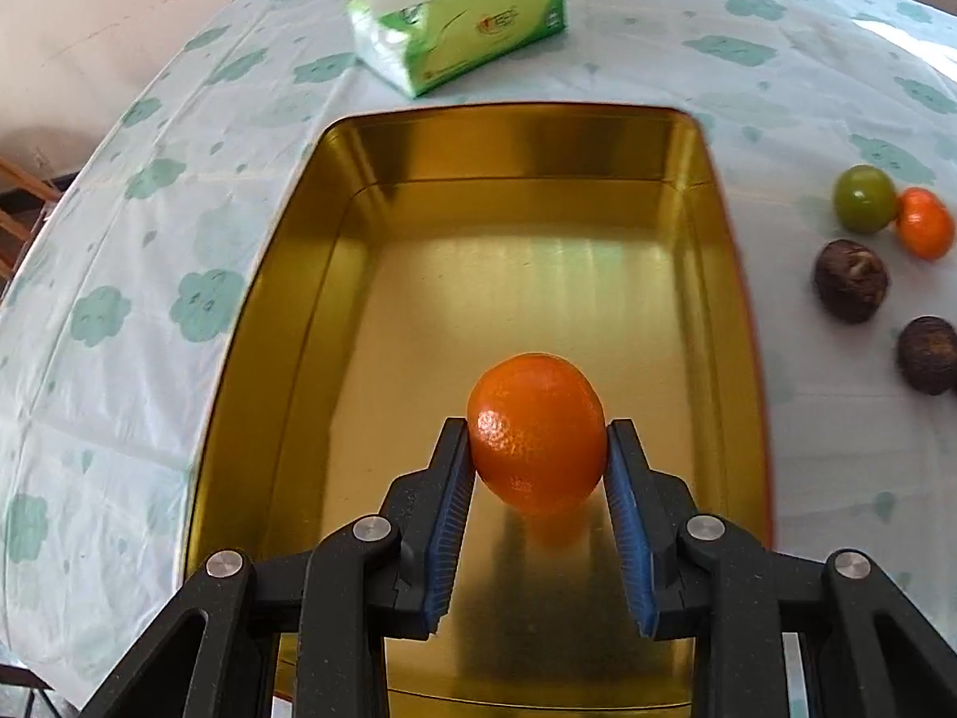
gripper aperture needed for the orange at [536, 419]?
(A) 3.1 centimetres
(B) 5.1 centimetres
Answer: A
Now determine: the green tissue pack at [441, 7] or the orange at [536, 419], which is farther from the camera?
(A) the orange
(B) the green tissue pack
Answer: B
